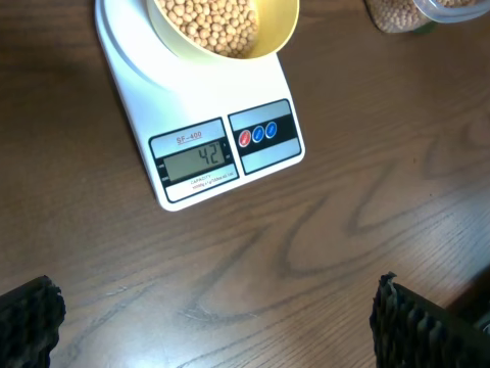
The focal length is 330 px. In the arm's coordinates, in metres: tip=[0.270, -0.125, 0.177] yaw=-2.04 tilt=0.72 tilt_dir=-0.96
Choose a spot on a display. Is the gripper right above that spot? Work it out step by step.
Display: pixel (201, 162)
Where the gripper would land: (129, 260)
Error right in the image ≈ 0.052 m
Error up in the image ≈ 0.080 m
Image right, in the arm's axes = (cos(yaw), sin(yaw)) = (cos(-2.04), sin(-2.04)) = (-0.452, -0.892)
Image up, in the arm's axes = (-sin(yaw), cos(yaw)) = (0.892, -0.452)
Move = error right × image right + error up × image up = 0.052 × (-0.452, -0.892) + 0.080 × (0.892, -0.452) = (0.048, -0.083) m
New position = tip + move = (0.270, -0.125) + (0.048, -0.083) = (0.318, -0.208) m
Distance to move = √(0.048² + (-0.083)²) = 0.096 m
Lined up (within 0.02 m)? 0.096 ≥ 0.02, so no
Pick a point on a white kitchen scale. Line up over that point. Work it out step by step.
White kitchen scale: pixel (196, 112)
Where the gripper would land: (129, 260)
Error right in the image ≈ 0.045 m
Error up in the image ≈ 0.121 m
Image right, in the arm's axes = (cos(yaw), sin(yaw)) = (cos(-2.04), sin(-2.04)) = (-0.452, -0.892)
Image up, in the arm's axes = (-sin(yaw), cos(yaw)) = (0.892, -0.452)
Move = error right × image right + error up × image up = 0.045 × (-0.452, -0.892) + 0.121 × (0.892, -0.452) = (0.088, -0.095) m
New position = tip + move = (0.270, -0.125) + (0.088, -0.095) = (0.358, -0.220) m
Distance to move = √(0.088² + (-0.095)²) = 0.129 m
Already lined up (within 0.02 m)? 0.129 ≥ 0.02, so no
